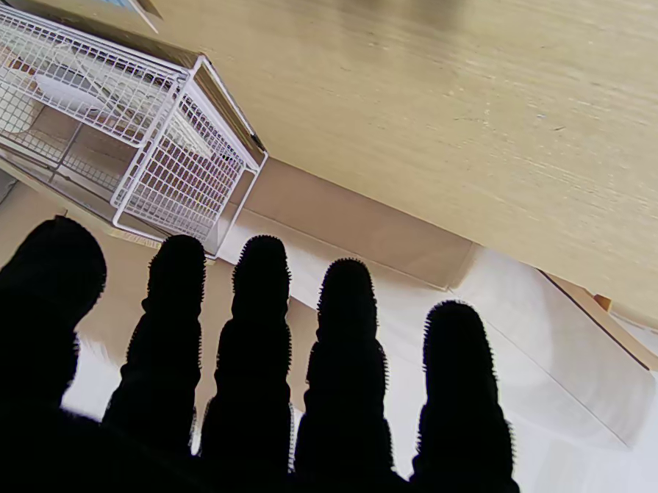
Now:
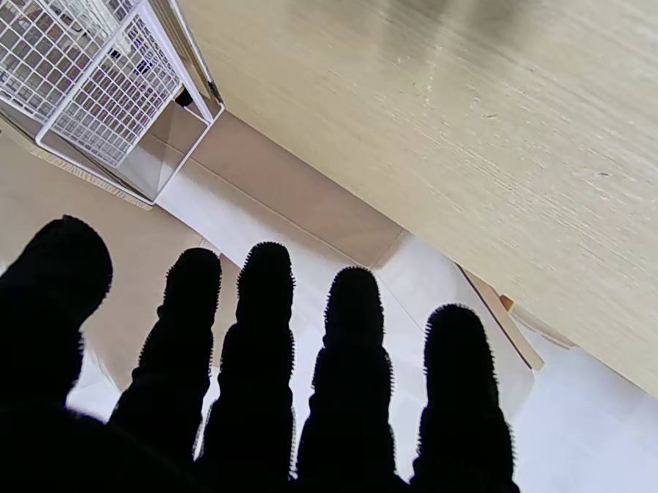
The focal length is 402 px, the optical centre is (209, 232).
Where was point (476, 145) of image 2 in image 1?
[545, 156]
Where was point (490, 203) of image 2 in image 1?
[572, 208]
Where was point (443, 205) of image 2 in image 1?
[519, 215]
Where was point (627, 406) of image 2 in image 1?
out of view
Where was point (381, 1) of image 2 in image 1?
[425, 47]
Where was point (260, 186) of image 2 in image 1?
[315, 223]
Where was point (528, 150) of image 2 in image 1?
[604, 154]
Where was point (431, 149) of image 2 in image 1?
[496, 166]
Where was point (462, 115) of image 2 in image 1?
[525, 132]
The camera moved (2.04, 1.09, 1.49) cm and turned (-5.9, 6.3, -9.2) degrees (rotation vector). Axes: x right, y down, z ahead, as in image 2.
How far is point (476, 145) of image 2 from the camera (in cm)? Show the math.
In image 1: (545, 156)
Lens distortion: small
Without the rotation = (545, 156) rotated by (5.9, -6.3, 9.2) degrees = (491, 169)
Parallax in y = 169 − 145 = 24 px
Pixels from centre = 169 − 232 = -63 px
Depth = (focal length × move down − pixels from centre × move ahead) ÷ parallax = (402 × 1.09 − (-63) × 1.49) ÷ 24 = (438.18 − (-93.87)) ÷ 24 = 532.05 ÷ 24 = 22.2 cm
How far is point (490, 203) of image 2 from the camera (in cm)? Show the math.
In image 1: (572, 208)
Lens distortion: small
Without the rotation = (572, 208) rotated by (5.9, -6.3, 9.2) degrees = (502, 221)
Parallax in y = 221 − 203 = 18 px
Pixels from centre = 221 − 232 = -11 px
Depth = (focal length × move down − pixels from centre × move ahead) ÷ parallax = (402 × 1.09 − (-11) × 1.49) ÷ 18 = (438.18 − (-16.39)) ÷ 18 = 454.57 ÷ 18 = 25.3 cm
